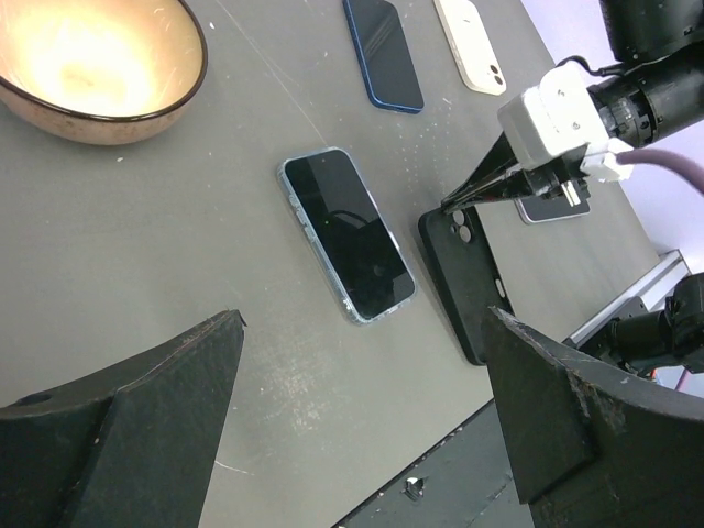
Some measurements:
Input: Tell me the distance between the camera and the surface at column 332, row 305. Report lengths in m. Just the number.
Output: 0.341
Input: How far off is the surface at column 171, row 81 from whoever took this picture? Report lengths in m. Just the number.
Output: 0.289
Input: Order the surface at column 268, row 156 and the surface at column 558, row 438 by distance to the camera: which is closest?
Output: surface at column 558, row 438
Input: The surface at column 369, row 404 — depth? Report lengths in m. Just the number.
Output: 0.329
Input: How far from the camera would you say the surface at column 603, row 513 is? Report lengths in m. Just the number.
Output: 0.076
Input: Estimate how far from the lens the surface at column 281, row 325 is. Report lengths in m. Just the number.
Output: 0.313
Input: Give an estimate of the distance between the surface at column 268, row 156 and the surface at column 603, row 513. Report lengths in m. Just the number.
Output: 0.332
